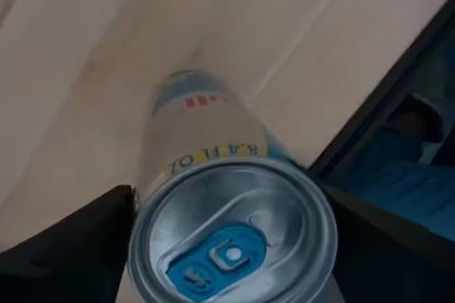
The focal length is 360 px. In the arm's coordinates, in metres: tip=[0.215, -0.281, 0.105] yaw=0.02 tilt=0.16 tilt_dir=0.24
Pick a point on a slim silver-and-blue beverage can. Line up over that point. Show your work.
Slim silver-and-blue beverage can: at (220, 222)
Going straight down, the gripper lands at: (229, 205)
Error right in the image ≈ -0.008 m
Error up in the image ≈ 0.006 m, ignoring height (the point only appears below the landing spot because of the viewpoint)
Image right, in the arm's axes = (cos(yaw), sin(yaw)) = (cos(0.02), sin(0.02)) = (1.000, 0.020)
Image up, in the arm's axes = (-sin(yaw), cos(yaw)) = (-0.020, 1.000)
Move = error right × image right + error up × image up = -0.008 × (1.000, 0.020) + 0.006 × (-0.020, 1.000) = (-0.008, 0.006) m
Target = tip + move = (0.215, -0.281) + (-0.008, 0.006) = (0.207, -0.275) m
Distance to move = √((-0.008)² + 0.006²) = 0.010 m
Already lined up (within 0.02 m)? 0.010 < 0.02, so yes
